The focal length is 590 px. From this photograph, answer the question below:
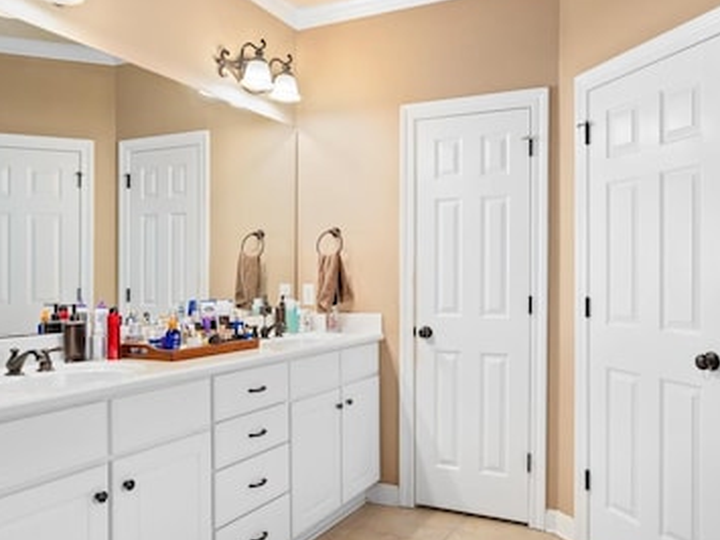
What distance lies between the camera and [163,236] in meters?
2.75

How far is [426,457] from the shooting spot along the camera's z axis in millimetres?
3082

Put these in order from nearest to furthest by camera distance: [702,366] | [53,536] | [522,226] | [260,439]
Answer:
[53,536]
[702,366]
[260,439]
[522,226]

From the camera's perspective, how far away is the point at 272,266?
130 inches

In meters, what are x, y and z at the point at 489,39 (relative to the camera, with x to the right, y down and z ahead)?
(0.67, -1.18, 2.97)

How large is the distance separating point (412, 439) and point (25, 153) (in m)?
2.18

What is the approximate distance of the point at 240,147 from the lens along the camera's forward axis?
316 cm

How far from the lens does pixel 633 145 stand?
2.32 metres

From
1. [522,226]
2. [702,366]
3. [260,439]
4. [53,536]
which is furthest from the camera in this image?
[522,226]

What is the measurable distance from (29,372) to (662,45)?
2552 mm

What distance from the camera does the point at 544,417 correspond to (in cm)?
278

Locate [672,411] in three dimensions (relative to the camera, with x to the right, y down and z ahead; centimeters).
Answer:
(119, 54, 212)

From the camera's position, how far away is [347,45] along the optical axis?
3.37m

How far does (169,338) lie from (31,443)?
83 centimetres

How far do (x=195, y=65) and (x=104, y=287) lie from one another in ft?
3.76

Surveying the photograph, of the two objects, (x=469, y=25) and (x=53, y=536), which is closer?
(x=53, y=536)

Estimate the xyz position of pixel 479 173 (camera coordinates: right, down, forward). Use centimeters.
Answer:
(62, -49, 296)

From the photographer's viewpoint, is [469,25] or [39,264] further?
[469,25]

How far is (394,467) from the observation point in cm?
317

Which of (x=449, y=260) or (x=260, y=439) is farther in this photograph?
(x=449, y=260)

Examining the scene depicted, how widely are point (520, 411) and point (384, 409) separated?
752mm

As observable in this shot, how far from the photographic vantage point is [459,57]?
3.04 meters

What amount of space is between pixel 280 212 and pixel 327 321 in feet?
2.23
